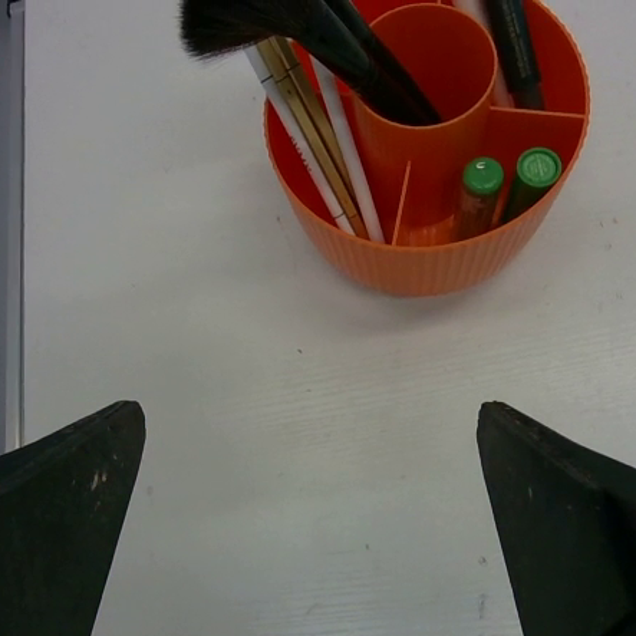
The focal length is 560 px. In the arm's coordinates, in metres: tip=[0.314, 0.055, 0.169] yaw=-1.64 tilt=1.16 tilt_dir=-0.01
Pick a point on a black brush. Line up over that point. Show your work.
Black brush: at (216, 27)
Spot straight below the gripper: (364, 463)
Error right in the picture ≈ -0.031 m
Error up in the picture ≈ 0.126 m
Picture right, in the arm's axes = (cos(yaw), sin(yaw)) = (cos(-1.64), sin(-1.64)) = (-0.069, -0.998)
Picture up, in the arm's axes = (-sin(yaw), cos(yaw)) = (0.998, -0.069)
Move = error right × picture right + error up × picture up = -0.031 × (-0.069, -0.998) + 0.126 × (0.998, -0.069) = (0.128, 0.022) m
Target = tip + move = (0.314, 0.055) + (0.128, 0.022) = (0.442, 0.077) m
Distance to move = √(0.128² + 0.022²) = 0.130 m
Lined up before moving (within 0.02 m)? 0.130 ≥ 0.02, so no
